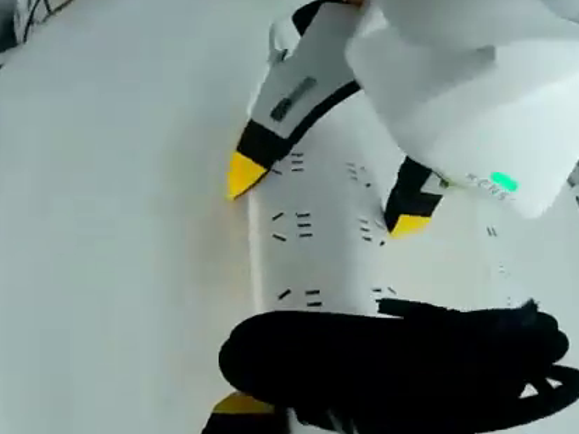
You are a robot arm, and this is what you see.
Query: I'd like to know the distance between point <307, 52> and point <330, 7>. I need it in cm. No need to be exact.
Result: 2
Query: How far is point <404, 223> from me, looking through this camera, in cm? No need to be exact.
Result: 19
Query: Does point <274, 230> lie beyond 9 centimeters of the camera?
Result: yep
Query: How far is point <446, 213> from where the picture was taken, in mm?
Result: 265
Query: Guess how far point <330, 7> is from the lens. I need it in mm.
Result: 86
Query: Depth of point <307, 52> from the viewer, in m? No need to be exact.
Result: 0.10
